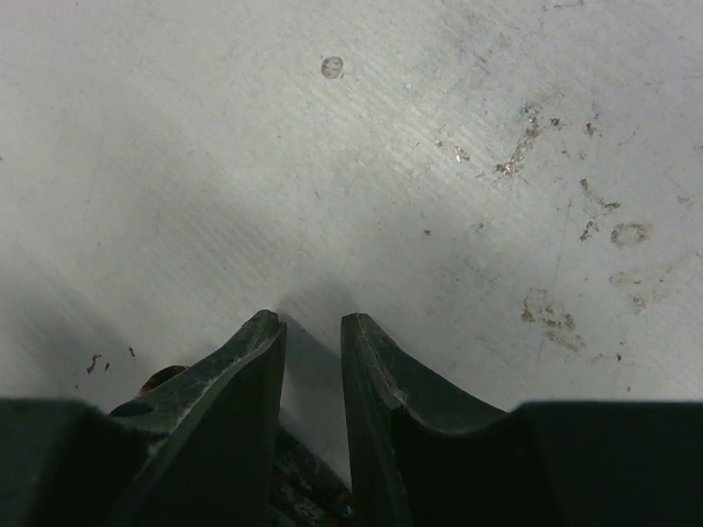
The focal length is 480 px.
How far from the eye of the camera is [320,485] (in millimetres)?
156

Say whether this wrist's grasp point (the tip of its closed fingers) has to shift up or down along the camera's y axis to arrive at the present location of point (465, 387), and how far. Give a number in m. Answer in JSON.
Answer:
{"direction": "down", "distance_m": 0.020}

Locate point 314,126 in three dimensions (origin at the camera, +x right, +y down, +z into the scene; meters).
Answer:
(-0.012, -0.043, 0.149)

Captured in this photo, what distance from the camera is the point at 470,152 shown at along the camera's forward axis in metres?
0.144

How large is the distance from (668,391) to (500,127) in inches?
3.58

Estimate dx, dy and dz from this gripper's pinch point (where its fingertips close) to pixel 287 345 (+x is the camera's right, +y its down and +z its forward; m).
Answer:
(-0.008, 0.009, 0.007)

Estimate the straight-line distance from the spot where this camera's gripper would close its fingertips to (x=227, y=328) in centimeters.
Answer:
3.0

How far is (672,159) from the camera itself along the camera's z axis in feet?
0.452

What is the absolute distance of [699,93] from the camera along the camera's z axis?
0.444 feet

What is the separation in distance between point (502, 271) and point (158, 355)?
0.117 m

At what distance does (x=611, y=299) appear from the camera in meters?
0.143

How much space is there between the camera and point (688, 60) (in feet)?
0.443

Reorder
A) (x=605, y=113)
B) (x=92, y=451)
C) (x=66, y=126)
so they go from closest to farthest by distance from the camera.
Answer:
1. (x=92, y=451)
2. (x=605, y=113)
3. (x=66, y=126)

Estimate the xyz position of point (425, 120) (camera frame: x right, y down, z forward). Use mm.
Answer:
(22, -43, 145)

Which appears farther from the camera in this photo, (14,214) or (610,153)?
(14,214)

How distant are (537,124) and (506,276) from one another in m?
0.045

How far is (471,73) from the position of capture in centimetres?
14.2

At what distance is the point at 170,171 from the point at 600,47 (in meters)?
0.135

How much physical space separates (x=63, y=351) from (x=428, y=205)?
139mm

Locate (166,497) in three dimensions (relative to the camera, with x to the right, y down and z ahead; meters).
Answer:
(-0.021, 0.027, 0.053)

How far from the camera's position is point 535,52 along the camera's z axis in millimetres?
139

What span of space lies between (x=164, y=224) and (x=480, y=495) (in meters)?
0.143

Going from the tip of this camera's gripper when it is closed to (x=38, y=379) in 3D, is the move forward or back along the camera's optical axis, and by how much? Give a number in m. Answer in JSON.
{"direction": "forward", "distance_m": 0.020}

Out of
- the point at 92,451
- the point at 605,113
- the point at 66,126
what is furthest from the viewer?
the point at 66,126

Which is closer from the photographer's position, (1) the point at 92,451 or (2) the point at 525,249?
(1) the point at 92,451

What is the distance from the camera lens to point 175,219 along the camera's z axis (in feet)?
0.515
